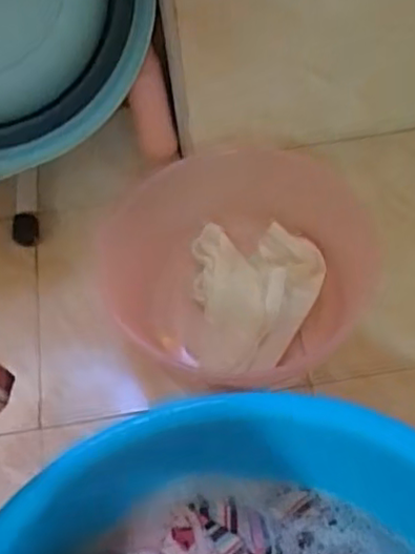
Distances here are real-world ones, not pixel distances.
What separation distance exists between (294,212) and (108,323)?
0.264 meters

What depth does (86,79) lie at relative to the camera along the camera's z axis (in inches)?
30.28

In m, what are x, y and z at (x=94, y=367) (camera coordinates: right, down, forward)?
(-0.132, 0.107, 0.807)

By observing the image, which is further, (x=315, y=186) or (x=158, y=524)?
(x=315, y=186)

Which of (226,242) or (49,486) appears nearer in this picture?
(49,486)

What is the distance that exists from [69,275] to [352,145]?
398 mm

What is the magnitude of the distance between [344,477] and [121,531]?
0.205 metres

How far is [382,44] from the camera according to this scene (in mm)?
884

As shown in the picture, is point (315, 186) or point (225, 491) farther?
point (315, 186)

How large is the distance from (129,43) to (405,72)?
366mm

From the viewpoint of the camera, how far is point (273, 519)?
608 millimetres

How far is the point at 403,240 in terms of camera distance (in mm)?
854

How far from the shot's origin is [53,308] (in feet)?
2.791

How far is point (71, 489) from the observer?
0.556 metres

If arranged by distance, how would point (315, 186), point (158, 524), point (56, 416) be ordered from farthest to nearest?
point (315, 186)
point (56, 416)
point (158, 524)

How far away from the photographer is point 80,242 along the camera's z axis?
0.870 meters

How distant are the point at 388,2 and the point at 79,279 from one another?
0.482m

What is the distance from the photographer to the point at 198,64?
85.4cm

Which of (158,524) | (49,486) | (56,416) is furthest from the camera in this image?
(56,416)

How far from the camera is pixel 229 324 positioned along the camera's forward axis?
792 mm

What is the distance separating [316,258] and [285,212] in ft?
0.277

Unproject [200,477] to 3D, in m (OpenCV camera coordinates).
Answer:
(-0.007, 0.179, 0.603)

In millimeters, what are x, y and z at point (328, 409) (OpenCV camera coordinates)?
(97, 107, 551)
